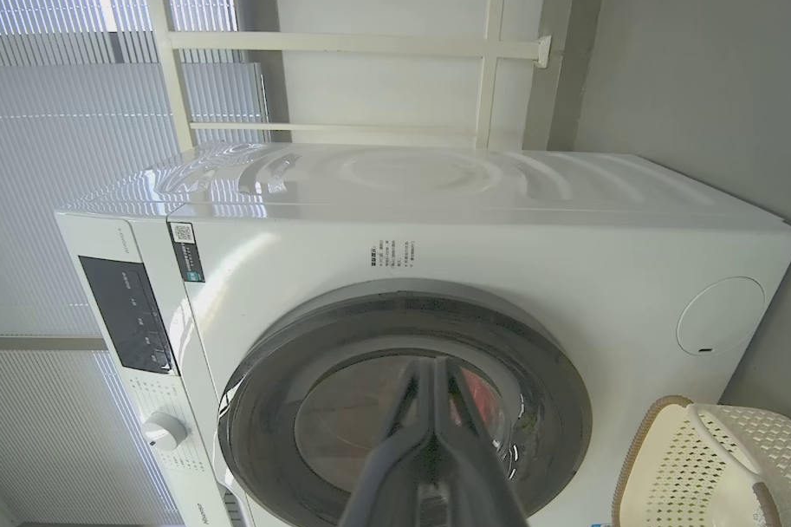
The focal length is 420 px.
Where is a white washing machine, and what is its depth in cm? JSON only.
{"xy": [295, 264], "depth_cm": 41.2}
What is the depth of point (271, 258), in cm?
40.9
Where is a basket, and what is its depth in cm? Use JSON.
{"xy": [745, 520], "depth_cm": 51.6}
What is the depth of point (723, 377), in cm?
50.6
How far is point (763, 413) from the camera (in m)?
0.427
